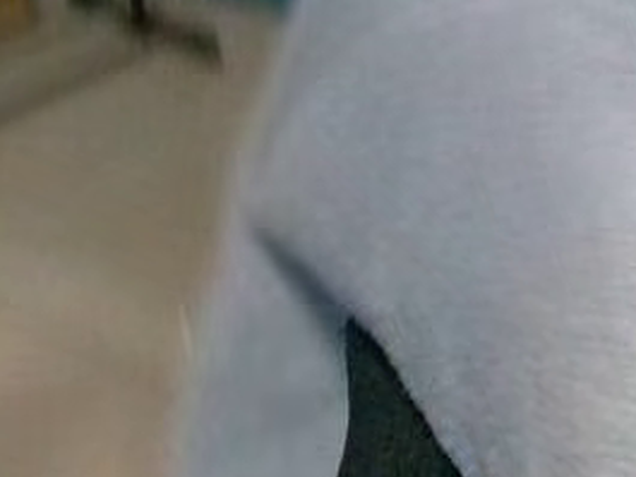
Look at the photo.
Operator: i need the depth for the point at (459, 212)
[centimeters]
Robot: 7.3cm
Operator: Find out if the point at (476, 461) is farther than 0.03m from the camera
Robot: yes
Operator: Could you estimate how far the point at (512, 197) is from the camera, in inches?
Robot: 2.7in
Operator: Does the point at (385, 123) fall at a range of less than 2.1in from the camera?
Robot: no
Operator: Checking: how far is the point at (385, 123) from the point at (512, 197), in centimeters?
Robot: 2.1cm
